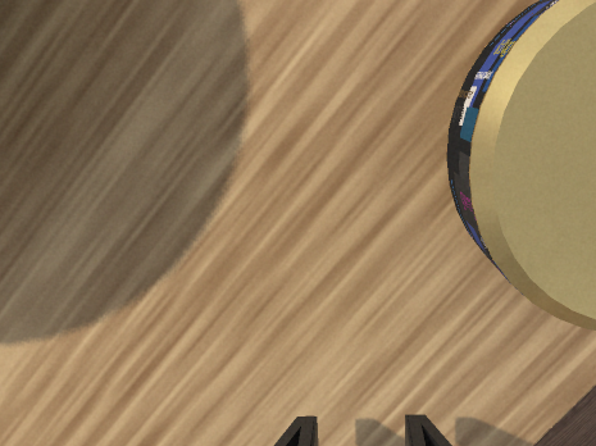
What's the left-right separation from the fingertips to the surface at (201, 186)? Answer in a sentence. The lateral shift required before the jaws line up with the surface at (201, 186) is 4.4 cm left.
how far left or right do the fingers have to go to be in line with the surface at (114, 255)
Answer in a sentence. The off-center distance of the surface at (114, 255) from the gripper centerline is 7.0 cm left.
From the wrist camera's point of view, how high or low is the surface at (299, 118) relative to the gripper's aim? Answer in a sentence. The end-effector-frame vertical offset from the gripper line to the surface at (299, 118) comes out to 8.3 cm up.
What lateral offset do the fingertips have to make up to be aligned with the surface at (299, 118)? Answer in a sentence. For the fingers to line up with the surface at (299, 118), the hand should shift 1.7 cm left.
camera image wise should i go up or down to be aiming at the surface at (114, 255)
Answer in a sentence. In image space, the end effector points at the surface at (114, 255) after moving up.
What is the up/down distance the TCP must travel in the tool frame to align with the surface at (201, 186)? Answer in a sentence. Measured in the wrist cam image, the surface at (201, 186)'s vertical distance from the end effector's aim line is 6.5 cm up.
